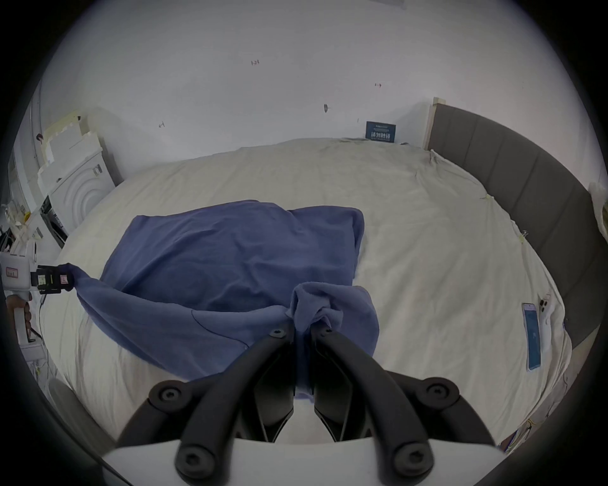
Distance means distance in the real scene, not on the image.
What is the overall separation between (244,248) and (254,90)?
871mm

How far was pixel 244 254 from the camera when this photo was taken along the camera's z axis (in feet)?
0.95

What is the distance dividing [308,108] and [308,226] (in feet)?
2.58

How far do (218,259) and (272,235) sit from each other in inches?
4.26

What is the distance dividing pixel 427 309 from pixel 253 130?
1.03 meters

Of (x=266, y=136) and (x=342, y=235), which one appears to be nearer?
(x=342, y=235)

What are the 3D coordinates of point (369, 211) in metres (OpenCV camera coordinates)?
(0.141, -0.069, 0.372)

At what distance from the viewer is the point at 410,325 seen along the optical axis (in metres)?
0.21

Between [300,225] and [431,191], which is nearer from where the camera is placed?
[300,225]

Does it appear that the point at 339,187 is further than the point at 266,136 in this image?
No

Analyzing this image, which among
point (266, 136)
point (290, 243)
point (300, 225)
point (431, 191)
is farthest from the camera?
point (266, 136)

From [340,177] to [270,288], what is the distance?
1.257 feet

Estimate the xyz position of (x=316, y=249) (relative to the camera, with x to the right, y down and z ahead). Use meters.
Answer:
(0.019, 0.009, 0.280)

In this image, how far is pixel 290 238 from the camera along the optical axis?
30.1 cm

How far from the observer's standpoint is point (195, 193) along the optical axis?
48.3cm

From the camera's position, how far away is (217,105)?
0.70 meters

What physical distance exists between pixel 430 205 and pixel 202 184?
689mm

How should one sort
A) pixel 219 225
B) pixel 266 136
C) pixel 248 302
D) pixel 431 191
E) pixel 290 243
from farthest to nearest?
pixel 266 136, pixel 431 191, pixel 219 225, pixel 290 243, pixel 248 302

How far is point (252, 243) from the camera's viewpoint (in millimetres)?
298

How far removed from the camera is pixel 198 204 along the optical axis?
43.5 cm

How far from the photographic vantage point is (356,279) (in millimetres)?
265

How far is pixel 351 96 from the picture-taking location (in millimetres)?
693

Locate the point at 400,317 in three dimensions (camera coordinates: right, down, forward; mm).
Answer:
(136, 105, 217)
